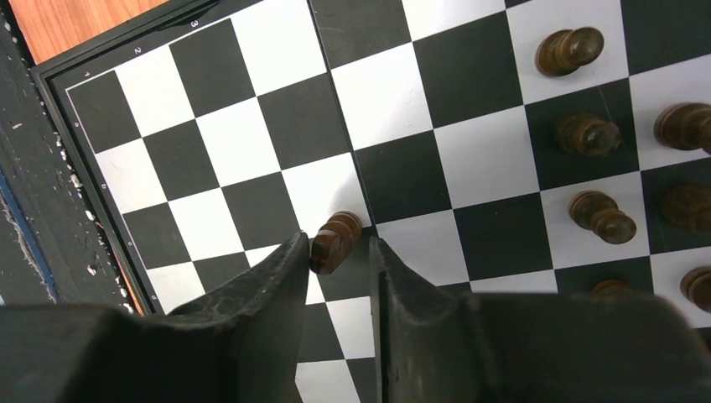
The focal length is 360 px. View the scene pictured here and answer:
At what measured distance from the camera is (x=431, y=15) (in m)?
0.14

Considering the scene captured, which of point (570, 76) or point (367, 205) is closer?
point (570, 76)

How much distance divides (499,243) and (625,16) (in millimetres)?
94

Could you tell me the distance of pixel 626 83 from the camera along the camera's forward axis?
129mm

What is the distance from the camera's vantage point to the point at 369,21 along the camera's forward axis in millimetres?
144

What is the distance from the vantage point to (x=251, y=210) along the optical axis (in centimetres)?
18.2

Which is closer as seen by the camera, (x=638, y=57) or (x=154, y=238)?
(x=638, y=57)

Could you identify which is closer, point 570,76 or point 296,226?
point 570,76

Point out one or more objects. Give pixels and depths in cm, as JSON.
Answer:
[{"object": "board", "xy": [251, 142], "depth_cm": 17.1}]

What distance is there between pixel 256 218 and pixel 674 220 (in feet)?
0.58

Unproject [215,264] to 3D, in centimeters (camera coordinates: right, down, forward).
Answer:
(-7.5, 3.5, 19.7)

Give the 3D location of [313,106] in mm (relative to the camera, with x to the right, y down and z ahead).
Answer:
(-17, -41, 159)

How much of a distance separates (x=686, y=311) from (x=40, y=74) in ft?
1.06

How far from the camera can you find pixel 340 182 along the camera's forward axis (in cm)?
16.6

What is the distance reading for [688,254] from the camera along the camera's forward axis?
0.14m

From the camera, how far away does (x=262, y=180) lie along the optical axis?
0.575 feet

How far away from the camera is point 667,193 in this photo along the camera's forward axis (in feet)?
0.44

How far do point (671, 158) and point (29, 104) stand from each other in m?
0.34
